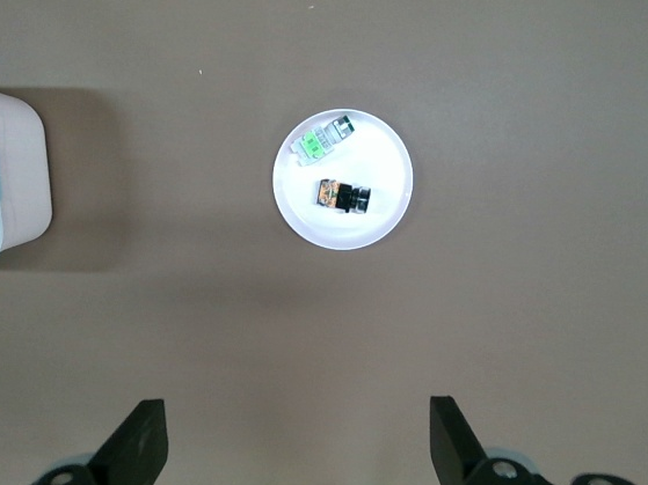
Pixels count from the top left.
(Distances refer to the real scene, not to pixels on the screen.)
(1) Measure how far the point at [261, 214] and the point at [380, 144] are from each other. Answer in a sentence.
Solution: As the crow flies, the point at [261, 214] to the point at [380, 144] is 18.9 cm.
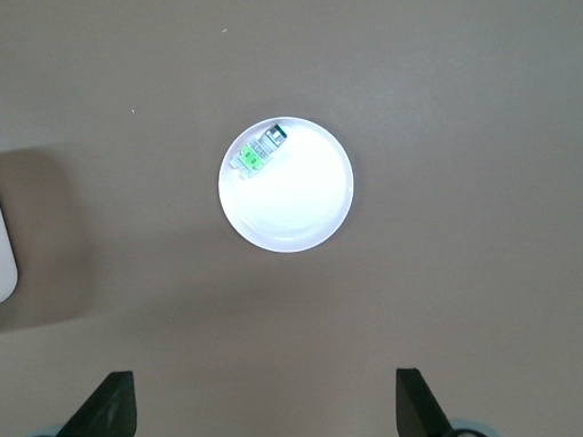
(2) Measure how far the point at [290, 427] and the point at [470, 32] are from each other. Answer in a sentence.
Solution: As the crow flies, the point at [290, 427] to the point at [470, 32] is 62.0 cm.
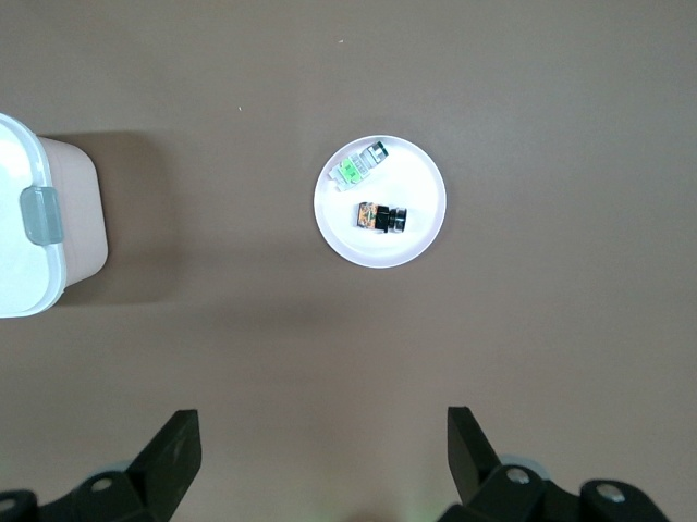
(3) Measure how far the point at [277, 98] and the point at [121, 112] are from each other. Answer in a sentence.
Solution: As the crow flies, the point at [277, 98] to the point at [121, 112] is 22.9 cm.
